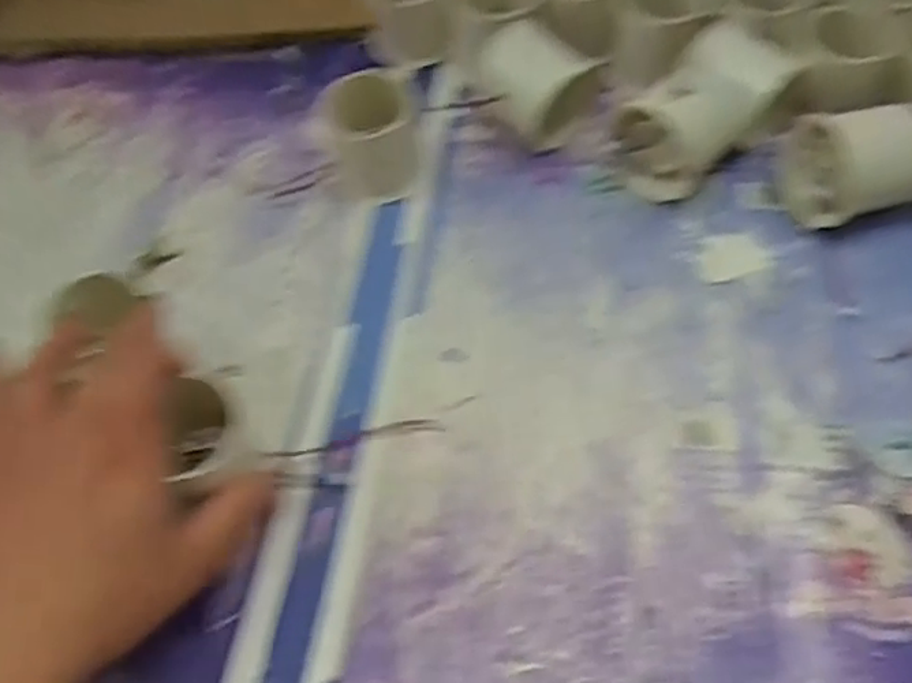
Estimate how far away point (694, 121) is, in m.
0.432
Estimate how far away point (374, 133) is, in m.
0.445
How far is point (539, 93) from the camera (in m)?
0.452
